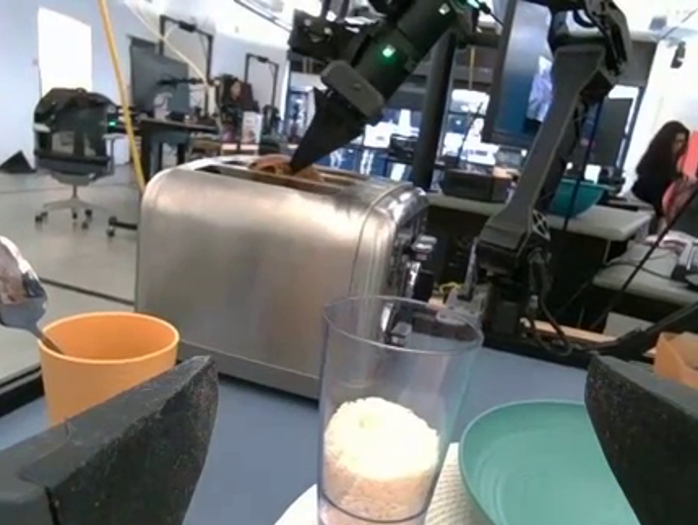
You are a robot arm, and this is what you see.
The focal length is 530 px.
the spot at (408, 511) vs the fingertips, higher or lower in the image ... Lower.
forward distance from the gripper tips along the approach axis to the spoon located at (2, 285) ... 171 mm.
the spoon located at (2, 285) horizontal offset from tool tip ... Left: 203 mm.
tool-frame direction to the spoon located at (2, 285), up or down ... Down.
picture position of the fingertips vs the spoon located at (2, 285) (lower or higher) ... Lower.
